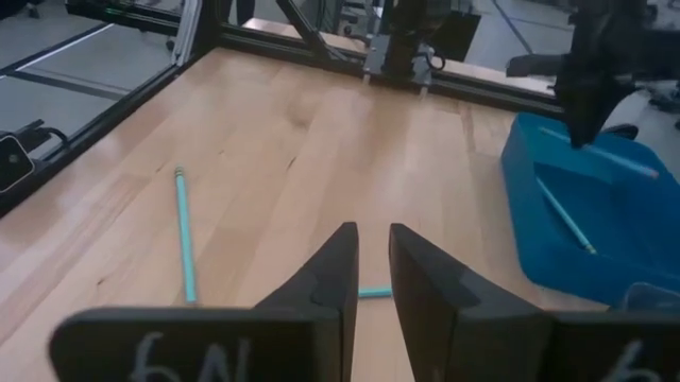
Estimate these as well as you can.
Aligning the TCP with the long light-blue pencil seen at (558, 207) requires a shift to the right.
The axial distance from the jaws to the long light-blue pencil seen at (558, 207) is 30.4 cm.
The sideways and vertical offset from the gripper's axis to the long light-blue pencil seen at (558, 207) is 26.8 cm right and 12.0 cm down.
